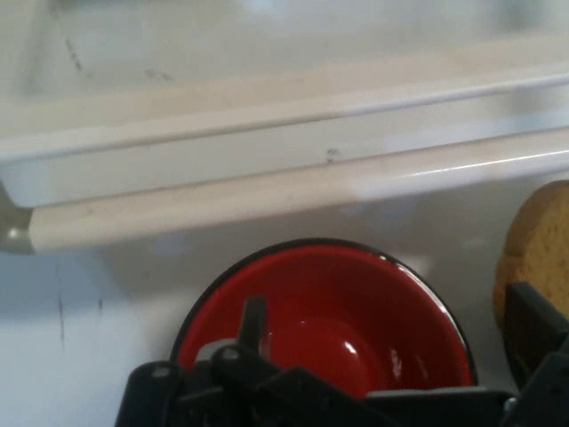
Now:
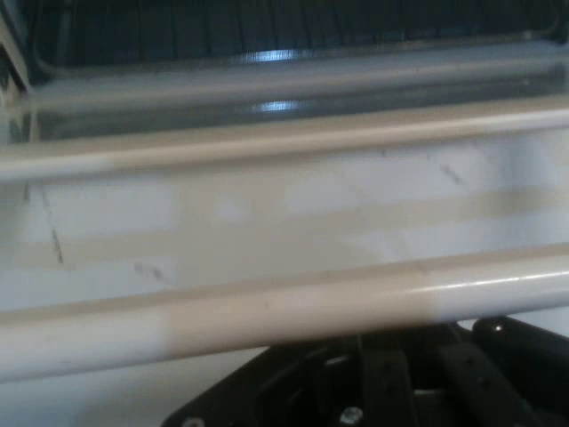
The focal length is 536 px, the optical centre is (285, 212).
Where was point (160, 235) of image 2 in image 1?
[166, 41]
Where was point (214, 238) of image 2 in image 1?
[217, 44]
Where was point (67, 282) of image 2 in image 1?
[87, 84]
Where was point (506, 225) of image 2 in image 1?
[485, 27]
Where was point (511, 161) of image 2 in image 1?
out of view
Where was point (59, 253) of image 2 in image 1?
[76, 57]
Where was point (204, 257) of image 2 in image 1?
[209, 61]
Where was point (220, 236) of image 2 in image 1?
[222, 41]
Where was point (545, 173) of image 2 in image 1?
out of view
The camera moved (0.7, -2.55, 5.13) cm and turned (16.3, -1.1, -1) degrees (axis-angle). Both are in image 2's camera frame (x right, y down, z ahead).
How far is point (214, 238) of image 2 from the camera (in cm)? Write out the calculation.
Same point in image 1: (217, 44)
Lens distortion: small
With the camera's turn undone = (217, 44) rotated by (-16.3, 1.1, 1) degrees = (232, 201)
Shift in y = 201 - 238 = -37 px
Pixels from centre = 201 - 212 = -11 px
Depth = (focal length · move down - pixels from centre · move ahead) / shift = (536 · (-2.55) - (-11) · 5.13) / (-37) = (-1366.8 - (-56.43)) / (-37) = -1310.37 / (-37) = 35.4 cm
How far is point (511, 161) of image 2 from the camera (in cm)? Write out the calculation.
Same point in image 1: out of view, so can't triangulate
Depth ≈ 39.4 cm
